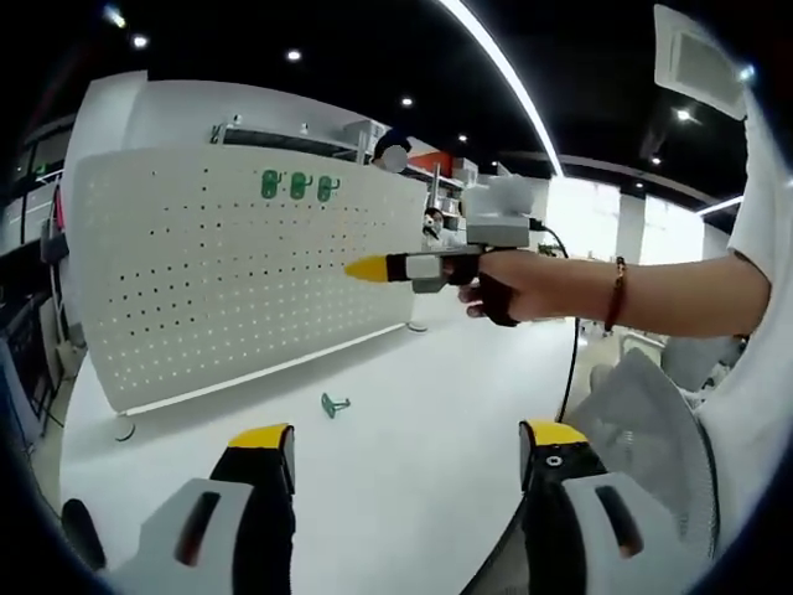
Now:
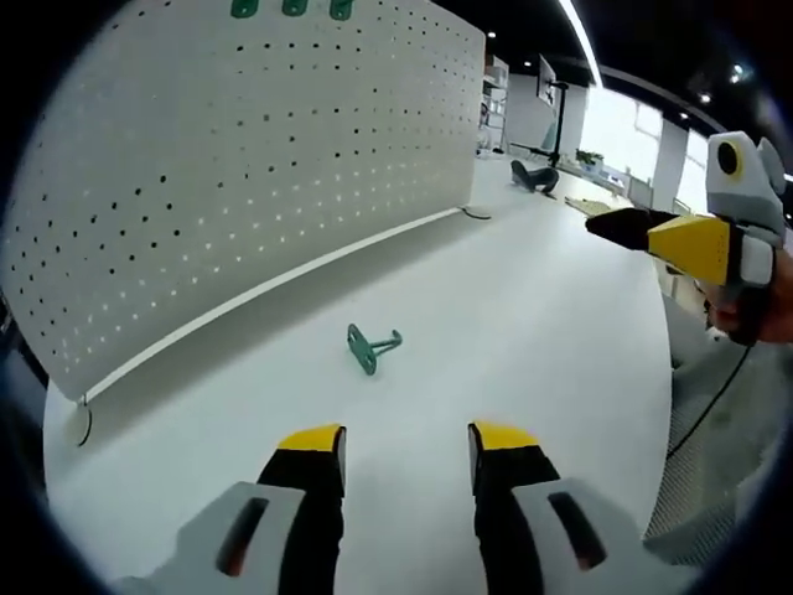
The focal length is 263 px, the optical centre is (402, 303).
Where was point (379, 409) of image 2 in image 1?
[335, 433]
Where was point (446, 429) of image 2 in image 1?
[369, 444]
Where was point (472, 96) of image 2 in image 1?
[413, 238]
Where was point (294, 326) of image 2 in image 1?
[290, 393]
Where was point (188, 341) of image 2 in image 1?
[221, 393]
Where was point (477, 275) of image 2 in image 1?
[403, 371]
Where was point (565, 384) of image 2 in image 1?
[446, 429]
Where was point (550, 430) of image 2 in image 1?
[431, 450]
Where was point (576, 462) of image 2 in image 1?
[447, 467]
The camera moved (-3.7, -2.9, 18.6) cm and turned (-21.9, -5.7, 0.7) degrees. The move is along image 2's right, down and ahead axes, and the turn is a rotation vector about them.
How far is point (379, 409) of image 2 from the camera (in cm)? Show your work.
Same point in image 1: (335, 433)
Lens distortion: too large to triangulate
Depth by eye ≈ 16.8 cm
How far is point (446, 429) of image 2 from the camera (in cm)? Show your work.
Same point in image 1: (369, 444)
Lens distortion: too large to triangulate
Depth by eye ≈ 15.7 cm
